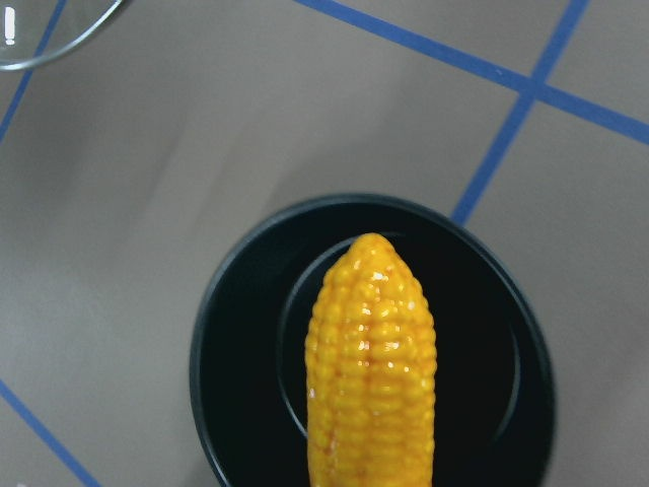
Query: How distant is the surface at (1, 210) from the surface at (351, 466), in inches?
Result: Approximately 16 inches.
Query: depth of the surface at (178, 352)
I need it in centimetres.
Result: Approximately 35 centimetres.
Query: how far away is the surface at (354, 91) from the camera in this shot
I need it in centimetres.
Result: Approximately 32 centimetres.
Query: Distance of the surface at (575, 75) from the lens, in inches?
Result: Approximately 11 inches.
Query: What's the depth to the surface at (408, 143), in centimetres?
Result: Approximately 30 centimetres.
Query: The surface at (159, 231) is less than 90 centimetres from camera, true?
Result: Yes.
